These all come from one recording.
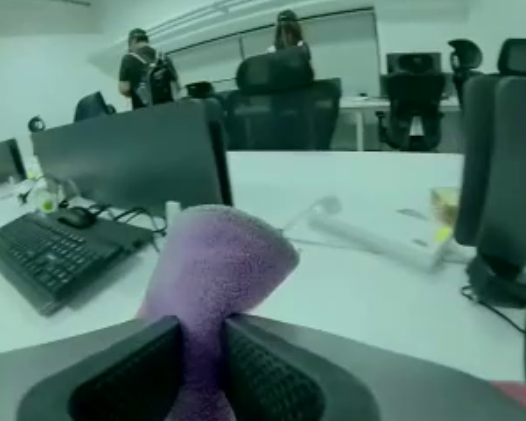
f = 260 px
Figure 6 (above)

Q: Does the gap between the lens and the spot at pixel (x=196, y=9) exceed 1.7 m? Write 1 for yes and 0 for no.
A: 1
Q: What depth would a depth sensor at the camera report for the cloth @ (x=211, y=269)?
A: 0.1 m.
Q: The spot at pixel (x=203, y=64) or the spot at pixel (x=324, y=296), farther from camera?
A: The spot at pixel (x=203, y=64) lies farther out.
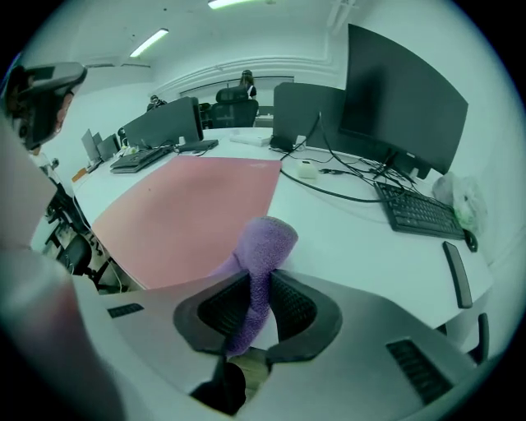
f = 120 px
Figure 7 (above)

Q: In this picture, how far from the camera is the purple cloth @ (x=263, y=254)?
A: It's about 0.1 m away.
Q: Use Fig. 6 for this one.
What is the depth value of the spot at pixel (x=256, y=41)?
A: The camera is 3.2 m from the spot at pixel (x=256, y=41).
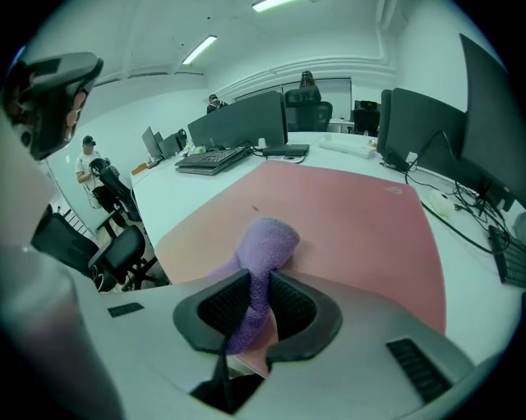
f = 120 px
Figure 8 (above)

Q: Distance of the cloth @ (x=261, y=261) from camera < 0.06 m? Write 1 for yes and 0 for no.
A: 0
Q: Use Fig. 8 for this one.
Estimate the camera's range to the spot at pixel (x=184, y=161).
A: About 0.6 m.
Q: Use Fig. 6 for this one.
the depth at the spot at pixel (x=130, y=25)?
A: The depth is 3.2 m.
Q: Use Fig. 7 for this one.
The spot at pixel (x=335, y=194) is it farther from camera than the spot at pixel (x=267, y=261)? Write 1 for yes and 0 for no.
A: 1
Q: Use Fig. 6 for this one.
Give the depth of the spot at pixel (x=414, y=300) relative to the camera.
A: About 0.3 m.
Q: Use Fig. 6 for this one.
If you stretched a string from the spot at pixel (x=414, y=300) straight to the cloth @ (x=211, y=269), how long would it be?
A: The distance is about 0.3 m.
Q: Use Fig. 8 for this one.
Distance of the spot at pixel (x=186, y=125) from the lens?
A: Approximately 3.1 m.
